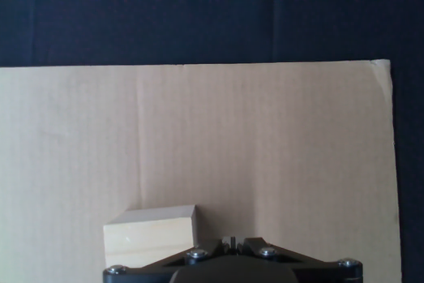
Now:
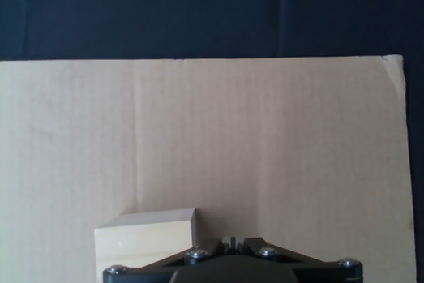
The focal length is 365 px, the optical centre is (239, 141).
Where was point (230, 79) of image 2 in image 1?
[227, 83]
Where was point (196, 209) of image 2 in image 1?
[196, 206]
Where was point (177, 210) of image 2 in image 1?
[179, 206]
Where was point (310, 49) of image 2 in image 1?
[302, 54]
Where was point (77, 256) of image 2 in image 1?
[85, 250]
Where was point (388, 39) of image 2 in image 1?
[377, 44]
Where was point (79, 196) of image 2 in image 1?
[87, 194]
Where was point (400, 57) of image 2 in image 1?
[388, 61]
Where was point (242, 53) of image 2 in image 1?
[239, 59]
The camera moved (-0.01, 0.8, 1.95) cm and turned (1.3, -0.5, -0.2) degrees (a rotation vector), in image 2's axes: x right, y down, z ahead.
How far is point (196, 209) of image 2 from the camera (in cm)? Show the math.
Match in image 1: (196, 206)
Lens distortion: small
Corrected for the turn = (196, 206) rotated by (-1.3, 0.5, 0.2) degrees = (199, 214)
Disparity in y = 214 - 209 = 5 px, too small to triangulate
Estimated depth: about 29.5 cm
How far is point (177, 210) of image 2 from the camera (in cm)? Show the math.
Match in image 1: (179, 206)
Lens distortion: small
Corrected for the turn = (179, 206) rotated by (-1.3, 0.5, 0.2) degrees = (182, 214)
Disparity in x = 182 - 177 = 5 px, too small to triangulate
Estimated depth: about 28.7 cm
